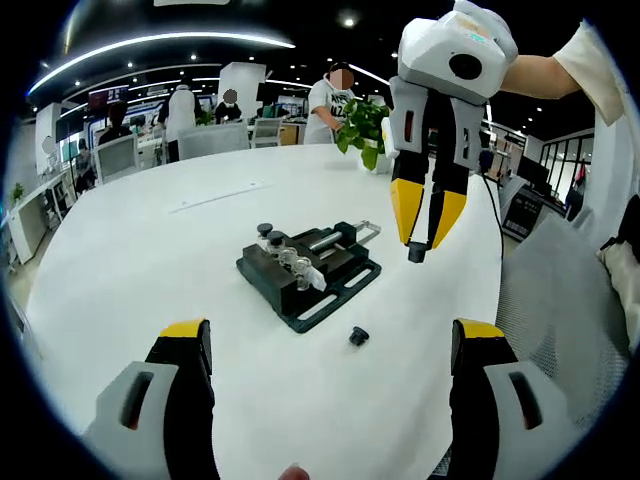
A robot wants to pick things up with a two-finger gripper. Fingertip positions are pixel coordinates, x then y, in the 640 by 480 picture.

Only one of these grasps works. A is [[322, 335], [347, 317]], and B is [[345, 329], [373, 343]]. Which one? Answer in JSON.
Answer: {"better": "B", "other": "misses"}

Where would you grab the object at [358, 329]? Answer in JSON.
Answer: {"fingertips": [[346, 351], [366, 328]]}

